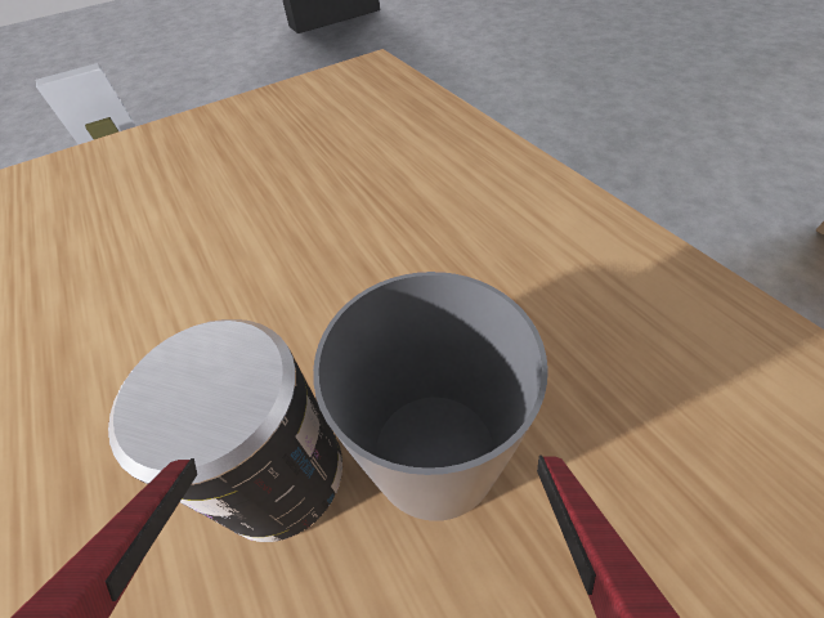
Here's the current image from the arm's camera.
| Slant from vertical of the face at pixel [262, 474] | 0° |
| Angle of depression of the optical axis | 51° |
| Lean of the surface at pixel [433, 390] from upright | 6° |
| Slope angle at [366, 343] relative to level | 85° |
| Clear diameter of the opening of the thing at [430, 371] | 0.09 m |
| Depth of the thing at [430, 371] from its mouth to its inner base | 0.11 m |
